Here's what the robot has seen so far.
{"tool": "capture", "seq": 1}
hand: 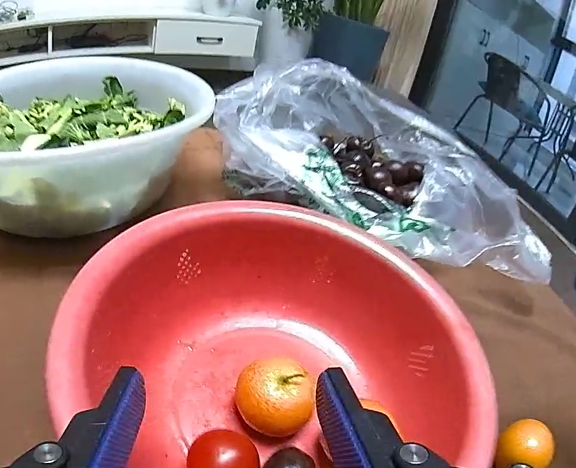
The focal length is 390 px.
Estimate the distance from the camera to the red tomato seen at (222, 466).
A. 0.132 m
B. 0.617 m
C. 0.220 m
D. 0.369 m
A
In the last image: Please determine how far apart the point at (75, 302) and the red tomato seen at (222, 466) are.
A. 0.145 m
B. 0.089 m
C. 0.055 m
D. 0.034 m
B
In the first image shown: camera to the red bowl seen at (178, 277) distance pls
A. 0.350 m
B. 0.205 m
B
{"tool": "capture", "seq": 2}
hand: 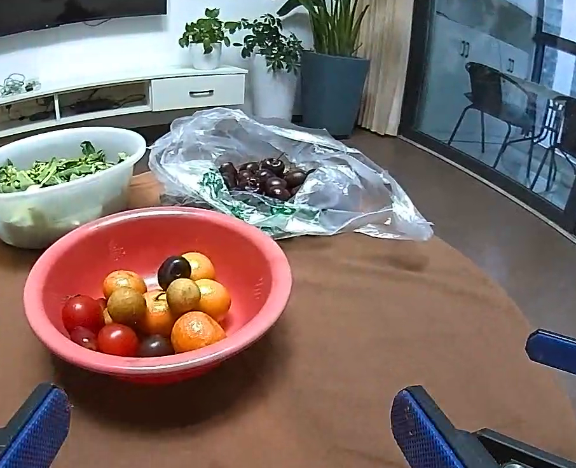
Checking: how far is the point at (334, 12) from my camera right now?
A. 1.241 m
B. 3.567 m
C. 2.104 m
C
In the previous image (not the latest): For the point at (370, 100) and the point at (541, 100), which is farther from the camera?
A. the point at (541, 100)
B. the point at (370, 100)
A
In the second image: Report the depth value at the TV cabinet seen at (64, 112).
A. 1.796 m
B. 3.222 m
A
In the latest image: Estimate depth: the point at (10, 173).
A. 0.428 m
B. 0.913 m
A
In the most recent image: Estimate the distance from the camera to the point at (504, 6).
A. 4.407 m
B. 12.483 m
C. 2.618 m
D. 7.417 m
C
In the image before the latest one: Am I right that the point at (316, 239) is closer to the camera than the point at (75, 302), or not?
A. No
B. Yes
A
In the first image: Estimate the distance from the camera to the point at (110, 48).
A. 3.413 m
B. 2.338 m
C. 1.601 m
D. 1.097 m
C
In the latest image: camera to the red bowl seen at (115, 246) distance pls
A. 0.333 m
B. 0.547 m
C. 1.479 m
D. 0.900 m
A
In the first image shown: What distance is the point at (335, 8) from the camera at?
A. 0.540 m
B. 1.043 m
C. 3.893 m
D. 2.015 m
D
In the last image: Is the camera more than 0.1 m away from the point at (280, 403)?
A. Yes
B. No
A
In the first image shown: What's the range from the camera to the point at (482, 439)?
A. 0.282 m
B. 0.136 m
B
